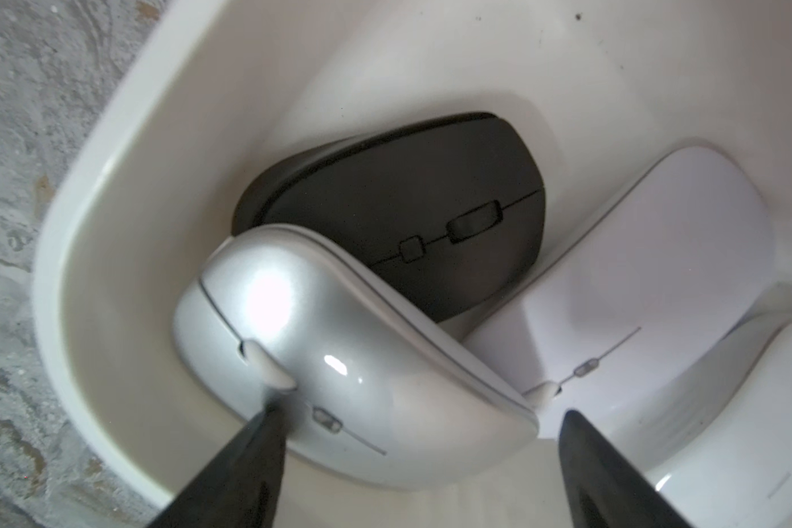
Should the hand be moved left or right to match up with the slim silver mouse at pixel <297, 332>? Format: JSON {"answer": "left"}
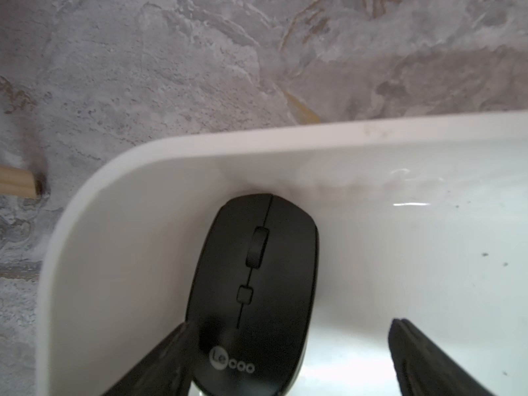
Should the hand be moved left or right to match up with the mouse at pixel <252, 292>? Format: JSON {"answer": "left"}
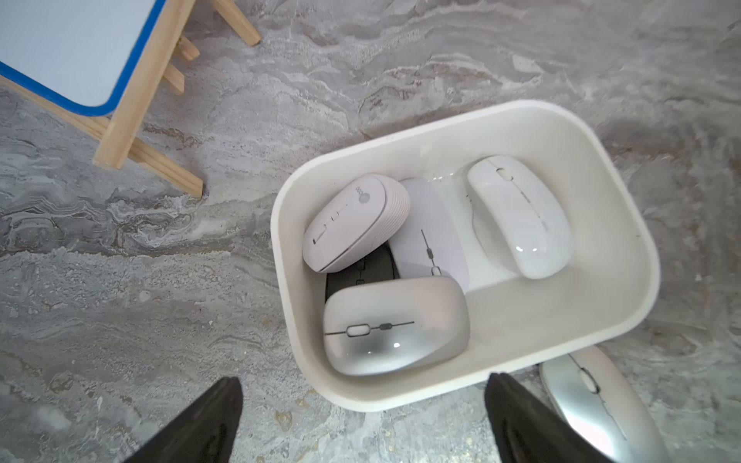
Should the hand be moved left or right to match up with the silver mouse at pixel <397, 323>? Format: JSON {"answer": "right"}
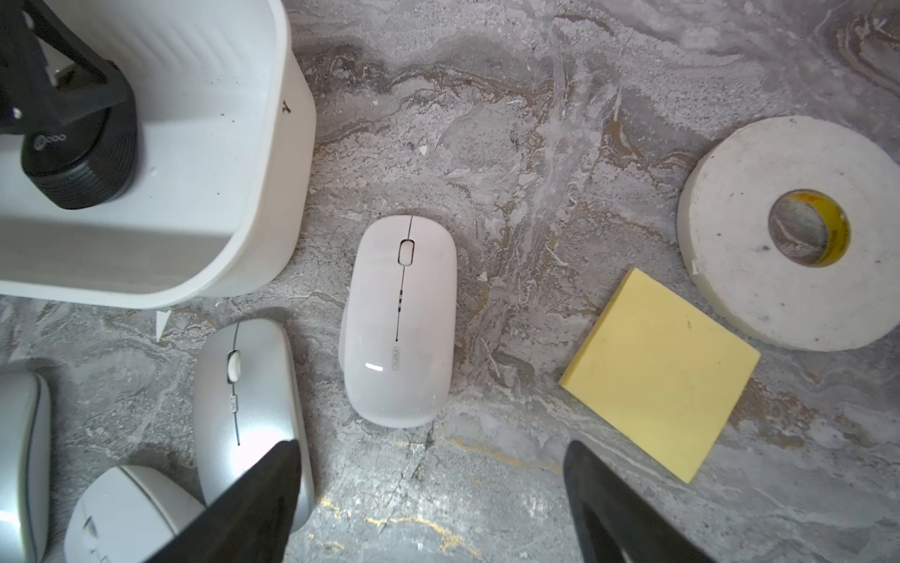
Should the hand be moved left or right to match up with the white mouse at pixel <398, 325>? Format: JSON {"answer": "left"}
